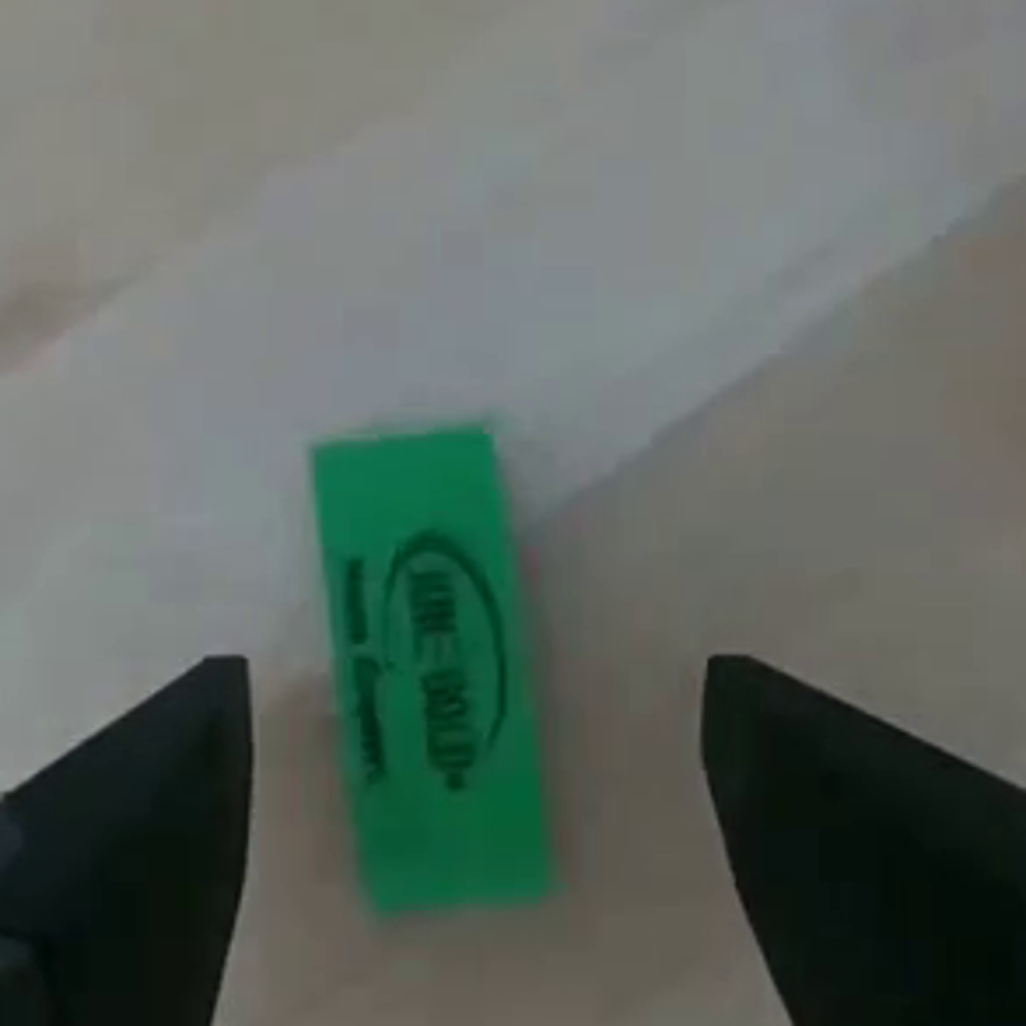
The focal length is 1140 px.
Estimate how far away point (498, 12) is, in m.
0.123
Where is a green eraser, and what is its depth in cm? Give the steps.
Pixel: (414, 527)
Edges: (405, 434), (457, 904)
Apparent span = sqrt((457 - 405)**2 + (904 - 434)**2) = 473 px
True span ~ 4.7 cm
Distance = focal length * true span / apparent span = 1140 * 4.7 / 473 = 11.3 cm
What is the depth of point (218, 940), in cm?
9.4
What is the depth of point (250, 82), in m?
0.124
